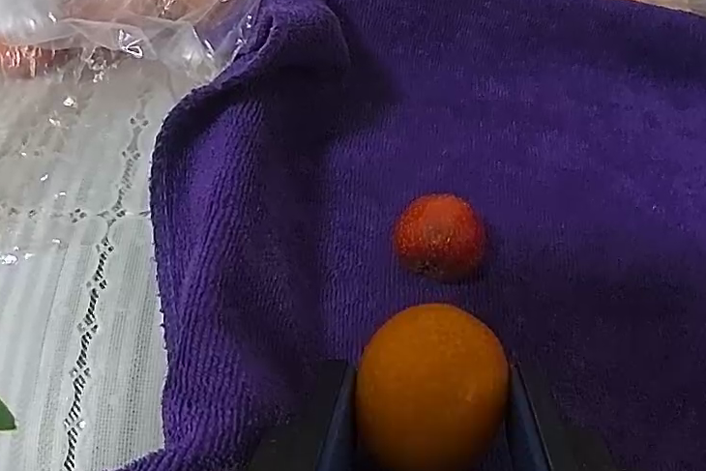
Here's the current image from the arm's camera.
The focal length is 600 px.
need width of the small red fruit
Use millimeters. I'd estimate 24 mm.
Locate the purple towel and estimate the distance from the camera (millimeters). (634, 157), 210 mm
